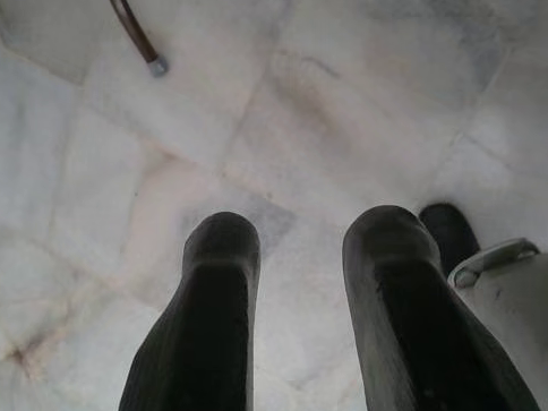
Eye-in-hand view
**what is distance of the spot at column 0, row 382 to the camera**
about 31.5 in

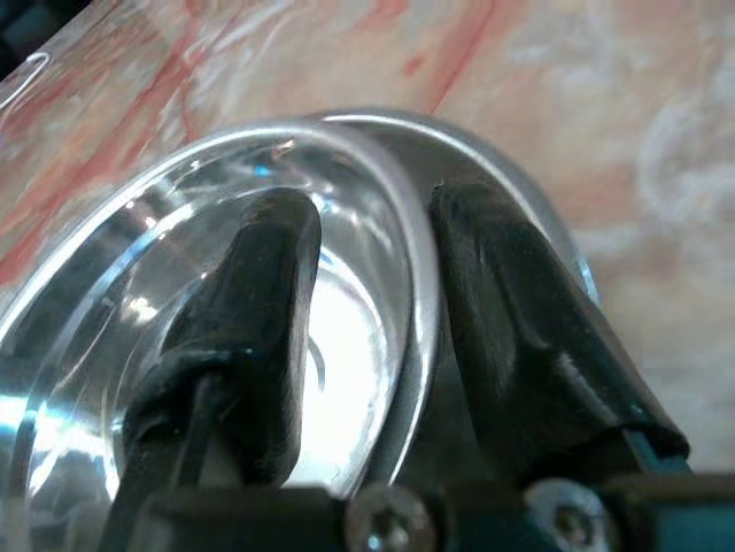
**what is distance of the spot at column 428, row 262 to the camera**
about 3.4 in

